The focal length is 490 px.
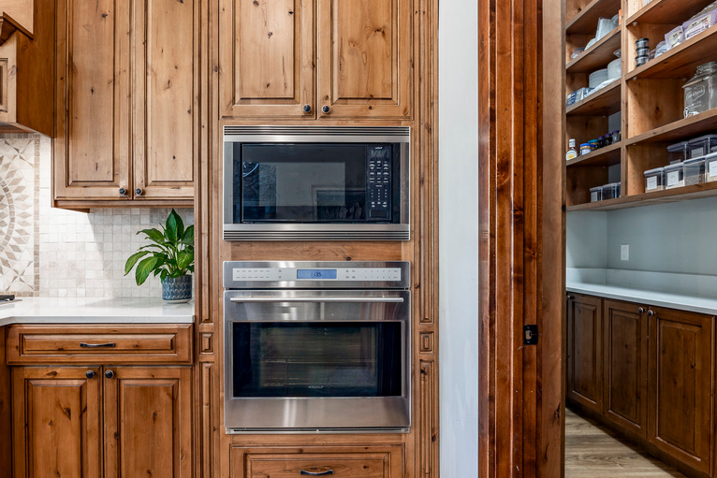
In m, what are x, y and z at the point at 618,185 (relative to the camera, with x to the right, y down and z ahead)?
(1.60, -0.33, 3.19)

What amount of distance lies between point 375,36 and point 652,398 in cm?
231

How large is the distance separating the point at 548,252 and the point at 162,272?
1.68 metres

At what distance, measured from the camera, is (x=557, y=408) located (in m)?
1.94

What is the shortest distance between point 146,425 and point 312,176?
1.19m

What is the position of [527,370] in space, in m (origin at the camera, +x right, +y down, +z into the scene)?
(0.47, 0.37, 1.40)

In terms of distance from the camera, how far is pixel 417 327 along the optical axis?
6.53 feet

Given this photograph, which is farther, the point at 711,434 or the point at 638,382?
the point at 638,382

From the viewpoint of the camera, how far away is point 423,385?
1.99 meters

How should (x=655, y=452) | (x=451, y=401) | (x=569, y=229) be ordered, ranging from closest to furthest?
(x=451, y=401), (x=655, y=452), (x=569, y=229)

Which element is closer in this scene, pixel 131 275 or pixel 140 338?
pixel 140 338

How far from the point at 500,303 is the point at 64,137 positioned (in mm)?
1940

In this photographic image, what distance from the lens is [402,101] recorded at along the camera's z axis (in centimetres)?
201

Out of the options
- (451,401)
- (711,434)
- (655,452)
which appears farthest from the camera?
(655,452)

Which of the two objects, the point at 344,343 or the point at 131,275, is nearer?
the point at 344,343

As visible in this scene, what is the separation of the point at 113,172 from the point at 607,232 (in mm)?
3401

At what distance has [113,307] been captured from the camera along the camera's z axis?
2084 millimetres

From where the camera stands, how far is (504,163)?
4.70 feet

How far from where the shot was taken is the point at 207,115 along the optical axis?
1.93m

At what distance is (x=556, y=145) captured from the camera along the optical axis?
6.70 ft

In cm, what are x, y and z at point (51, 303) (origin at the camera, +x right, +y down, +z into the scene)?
(-147, 31, 222)

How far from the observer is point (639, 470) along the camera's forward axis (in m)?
2.62

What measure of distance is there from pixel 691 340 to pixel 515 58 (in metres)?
1.79
